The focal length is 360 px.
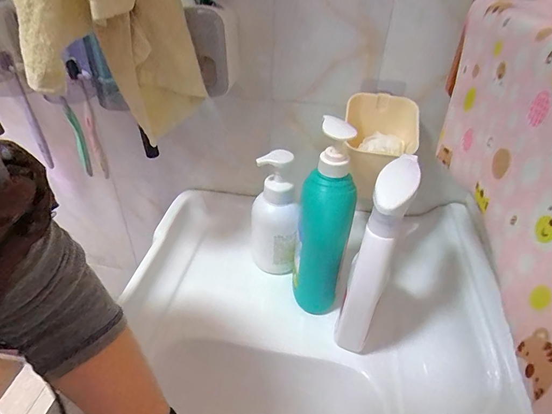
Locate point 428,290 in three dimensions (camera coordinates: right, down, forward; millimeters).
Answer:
(232, 127, 545)

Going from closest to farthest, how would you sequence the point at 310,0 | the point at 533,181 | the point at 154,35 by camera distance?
the point at 533,181 < the point at 154,35 < the point at 310,0

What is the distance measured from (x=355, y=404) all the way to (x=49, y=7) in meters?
0.547

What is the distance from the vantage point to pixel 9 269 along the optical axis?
222mm

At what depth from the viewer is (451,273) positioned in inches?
20.61

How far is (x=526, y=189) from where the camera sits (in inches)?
8.62

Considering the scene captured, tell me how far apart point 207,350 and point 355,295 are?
23.0 centimetres

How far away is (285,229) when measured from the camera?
0.522m

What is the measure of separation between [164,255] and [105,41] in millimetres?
337

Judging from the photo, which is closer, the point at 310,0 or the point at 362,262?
the point at 362,262

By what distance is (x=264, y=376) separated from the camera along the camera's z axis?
0.498 meters

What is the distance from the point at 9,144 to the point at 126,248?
559 mm

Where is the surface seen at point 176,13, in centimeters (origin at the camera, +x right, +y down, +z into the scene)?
(-11.4, -22.2, 41.2)

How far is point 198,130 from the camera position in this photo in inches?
24.26

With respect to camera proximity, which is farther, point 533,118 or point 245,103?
point 245,103

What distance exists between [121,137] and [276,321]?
0.395 m

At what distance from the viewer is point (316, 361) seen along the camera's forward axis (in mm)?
480

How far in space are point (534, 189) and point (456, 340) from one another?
0.295 meters

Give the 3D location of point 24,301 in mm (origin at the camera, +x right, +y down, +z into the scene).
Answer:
(-190, 72, 271)

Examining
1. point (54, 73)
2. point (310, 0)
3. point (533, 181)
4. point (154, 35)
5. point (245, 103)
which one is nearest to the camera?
point (533, 181)

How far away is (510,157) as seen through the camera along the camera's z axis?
249mm

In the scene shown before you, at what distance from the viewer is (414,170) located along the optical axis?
1.170ft
